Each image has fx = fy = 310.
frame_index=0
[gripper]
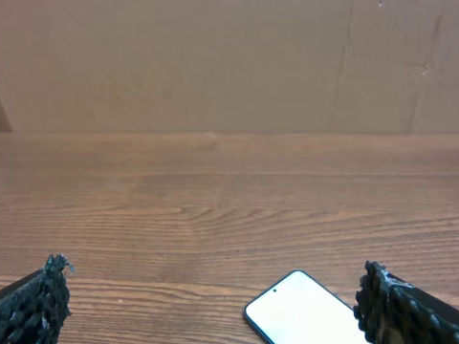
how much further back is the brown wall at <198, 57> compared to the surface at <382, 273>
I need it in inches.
18.7 inches.
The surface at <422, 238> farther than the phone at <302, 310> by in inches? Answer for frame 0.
My estimate is 3.5 inches.
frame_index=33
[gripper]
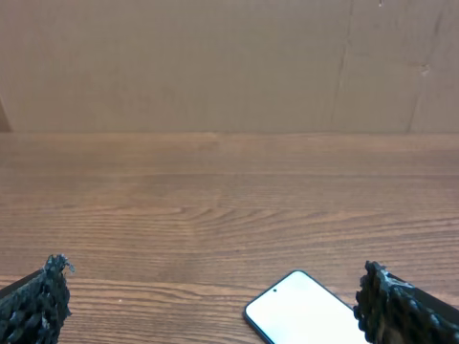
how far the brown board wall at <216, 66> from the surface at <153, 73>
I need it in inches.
Approximately 4.7 inches.
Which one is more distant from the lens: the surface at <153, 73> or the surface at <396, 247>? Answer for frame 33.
The surface at <153, 73>, by depth.
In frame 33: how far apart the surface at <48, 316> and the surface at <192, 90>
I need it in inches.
Just about 21.4 inches.
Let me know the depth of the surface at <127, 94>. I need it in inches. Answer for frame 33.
The camera is 23.5 inches from the surface at <127, 94>.
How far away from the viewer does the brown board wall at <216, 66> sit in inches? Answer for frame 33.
It's roughly 22.3 inches from the lens.
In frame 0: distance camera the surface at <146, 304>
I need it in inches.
About 11.0 inches from the camera.
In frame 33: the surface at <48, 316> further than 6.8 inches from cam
No
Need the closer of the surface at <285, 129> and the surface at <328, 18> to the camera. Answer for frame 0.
It's the surface at <328, 18>.
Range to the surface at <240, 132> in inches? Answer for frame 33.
It's about 24.5 inches away.
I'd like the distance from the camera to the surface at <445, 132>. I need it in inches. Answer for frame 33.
The surface at <445, 132> sits about 23.7 inches away.
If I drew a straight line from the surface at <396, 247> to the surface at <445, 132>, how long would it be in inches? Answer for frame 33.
That's roughly 14.9 inches.
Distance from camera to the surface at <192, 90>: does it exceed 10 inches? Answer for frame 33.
Yes
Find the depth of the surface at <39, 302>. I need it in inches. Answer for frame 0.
About 3.1 inches from the camera.
